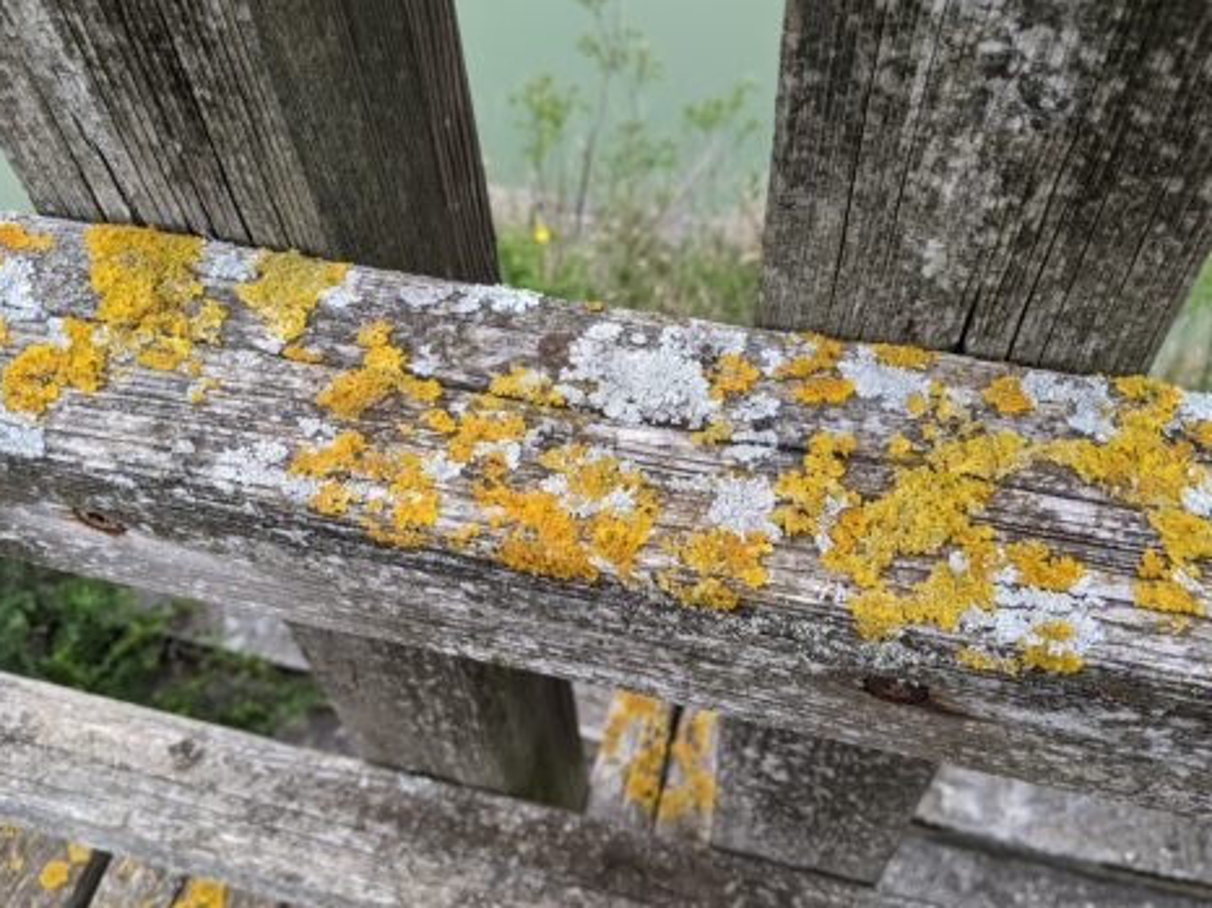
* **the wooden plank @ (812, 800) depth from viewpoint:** 59.7 centimeters
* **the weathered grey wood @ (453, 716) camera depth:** 63.1 centimeters
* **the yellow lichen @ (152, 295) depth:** 44.4 centimeters
